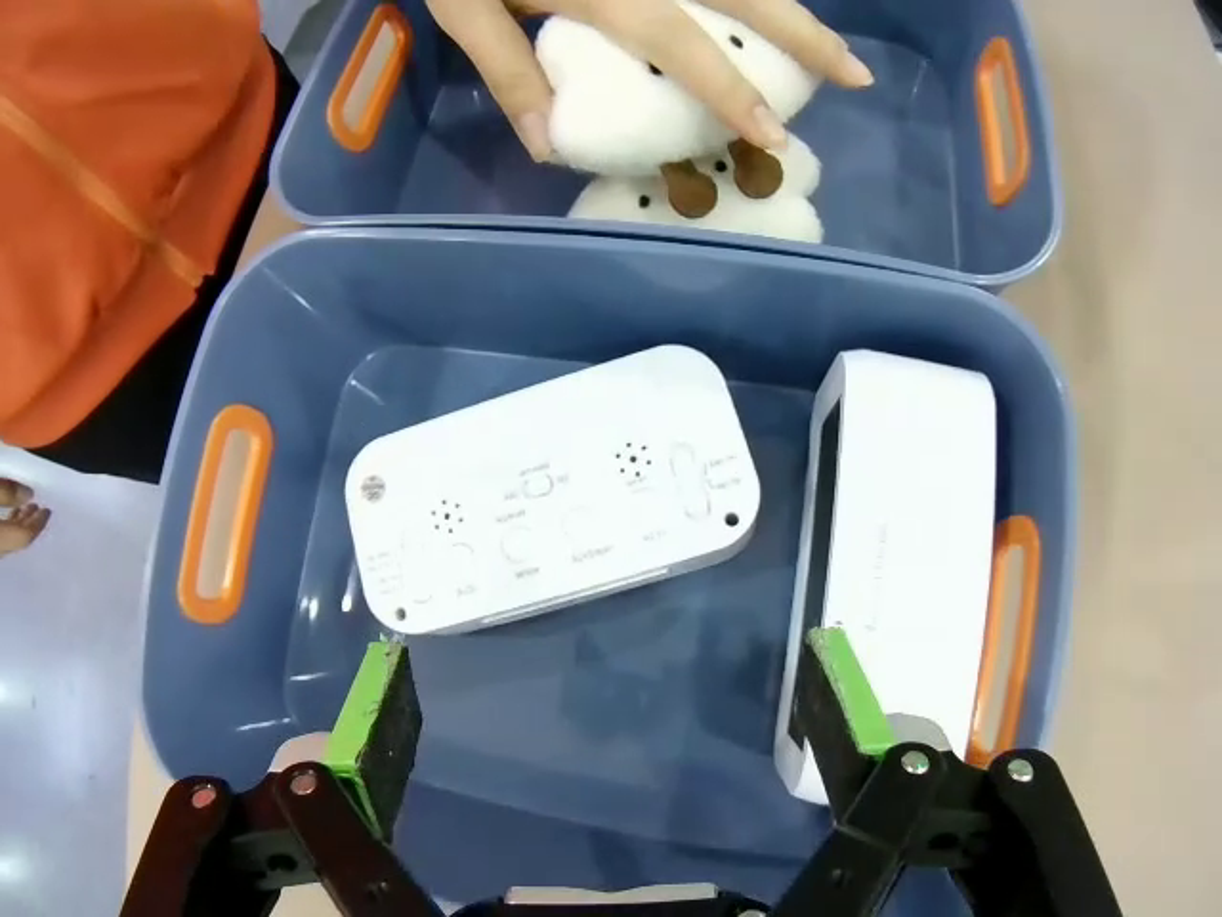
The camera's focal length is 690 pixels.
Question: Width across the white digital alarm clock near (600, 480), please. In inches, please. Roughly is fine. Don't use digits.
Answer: Three inches

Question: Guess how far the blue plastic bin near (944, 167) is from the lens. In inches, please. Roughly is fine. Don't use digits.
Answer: Eleven inches

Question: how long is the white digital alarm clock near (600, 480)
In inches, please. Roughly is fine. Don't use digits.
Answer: Five inches

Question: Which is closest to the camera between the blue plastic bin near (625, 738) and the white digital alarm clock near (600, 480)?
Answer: The white digital alarm clock

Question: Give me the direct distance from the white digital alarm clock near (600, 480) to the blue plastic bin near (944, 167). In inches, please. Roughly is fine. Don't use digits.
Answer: Nine inches

